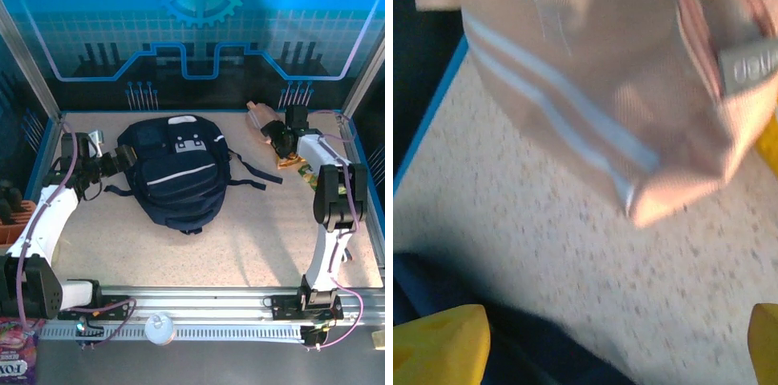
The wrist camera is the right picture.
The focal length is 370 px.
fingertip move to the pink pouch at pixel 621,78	0.1 cm to the right, 4.6 cm up, 7.6 cm forward
